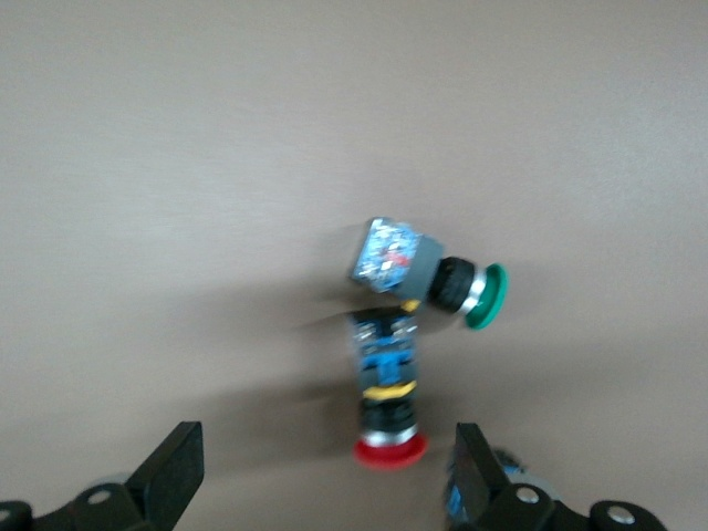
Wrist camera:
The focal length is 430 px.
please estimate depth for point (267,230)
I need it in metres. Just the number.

0.231

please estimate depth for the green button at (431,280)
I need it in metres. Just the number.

0.221

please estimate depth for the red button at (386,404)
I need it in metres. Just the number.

0.215

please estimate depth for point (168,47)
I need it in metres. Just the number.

0.218

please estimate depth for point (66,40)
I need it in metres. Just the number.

0.211

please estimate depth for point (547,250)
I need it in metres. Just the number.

0.256

